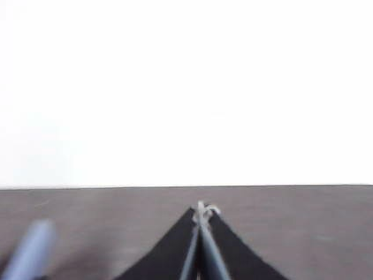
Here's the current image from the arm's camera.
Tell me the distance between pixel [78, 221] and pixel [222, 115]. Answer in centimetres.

34.6

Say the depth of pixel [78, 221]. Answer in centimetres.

77.9

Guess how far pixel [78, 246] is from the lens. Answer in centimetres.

71.9

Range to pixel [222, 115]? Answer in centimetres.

78.9

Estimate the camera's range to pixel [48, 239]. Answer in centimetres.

50.0

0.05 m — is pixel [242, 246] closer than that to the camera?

no

